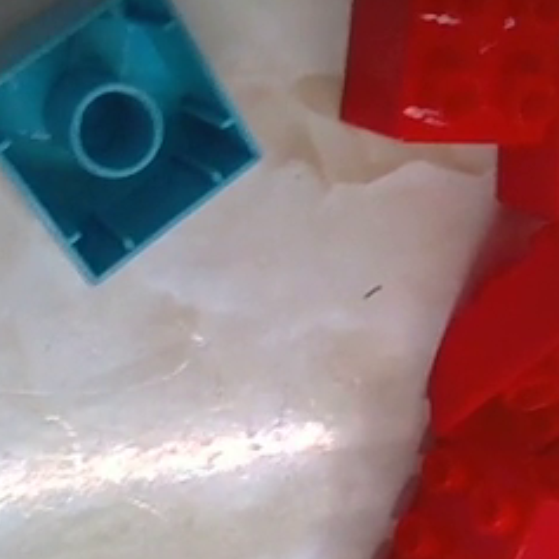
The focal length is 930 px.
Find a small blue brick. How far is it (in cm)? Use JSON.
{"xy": [97, 104], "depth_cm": 13.1}
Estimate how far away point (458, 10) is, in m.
0.148
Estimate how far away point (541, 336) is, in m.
0.171
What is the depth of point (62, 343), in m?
0.158
